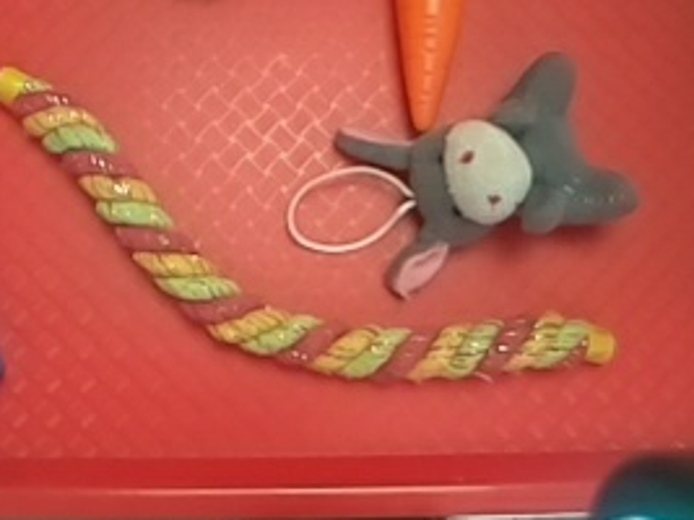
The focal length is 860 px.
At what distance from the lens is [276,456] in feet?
0.935

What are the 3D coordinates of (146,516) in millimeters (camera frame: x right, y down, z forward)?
(-64, 83, 271)

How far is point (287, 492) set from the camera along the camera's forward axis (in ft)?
0.897

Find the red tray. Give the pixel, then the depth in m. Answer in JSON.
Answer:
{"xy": [266, 425], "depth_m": 0.286}

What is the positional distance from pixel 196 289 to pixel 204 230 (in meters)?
0.023

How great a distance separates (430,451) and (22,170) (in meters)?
0.169

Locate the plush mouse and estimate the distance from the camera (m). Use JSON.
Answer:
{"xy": [513, 172], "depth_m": 0.263}

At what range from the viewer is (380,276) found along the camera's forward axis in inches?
11.61

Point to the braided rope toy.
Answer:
[185, 276]

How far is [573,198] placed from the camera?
276 millimetres

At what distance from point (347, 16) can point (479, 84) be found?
0.171 ft

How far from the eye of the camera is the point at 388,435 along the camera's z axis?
29.0 cm

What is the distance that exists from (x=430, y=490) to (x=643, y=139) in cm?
14.5

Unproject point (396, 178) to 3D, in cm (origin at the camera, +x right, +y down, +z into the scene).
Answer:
(1.7, -2.8, 29.7)

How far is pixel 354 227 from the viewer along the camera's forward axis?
295 mm

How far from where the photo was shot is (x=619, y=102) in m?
0.312

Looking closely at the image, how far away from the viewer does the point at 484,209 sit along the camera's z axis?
0.266 meters
